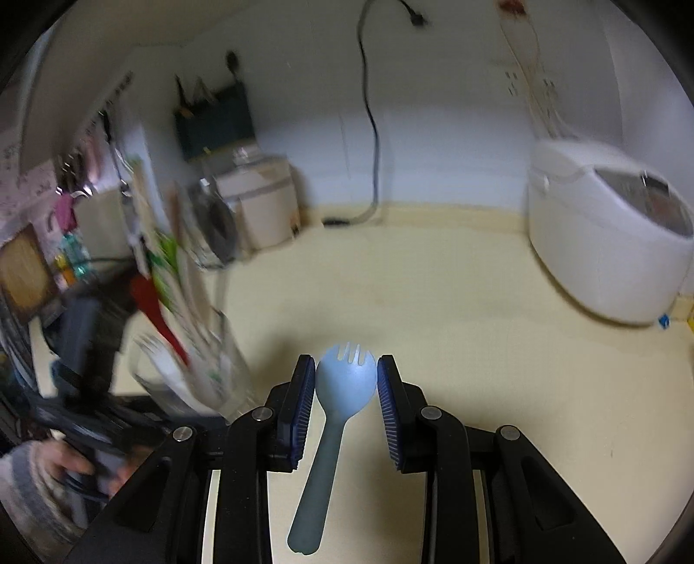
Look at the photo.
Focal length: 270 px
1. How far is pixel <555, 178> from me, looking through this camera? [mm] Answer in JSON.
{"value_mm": 241}
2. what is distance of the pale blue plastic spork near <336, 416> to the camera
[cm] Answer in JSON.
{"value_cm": 11.3}
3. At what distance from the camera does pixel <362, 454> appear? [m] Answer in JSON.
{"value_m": 0.186}
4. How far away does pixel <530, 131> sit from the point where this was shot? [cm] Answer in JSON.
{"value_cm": 36.3}
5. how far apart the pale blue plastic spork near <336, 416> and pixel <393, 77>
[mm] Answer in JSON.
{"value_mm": 585}
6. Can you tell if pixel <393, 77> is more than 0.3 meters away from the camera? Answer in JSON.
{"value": true}
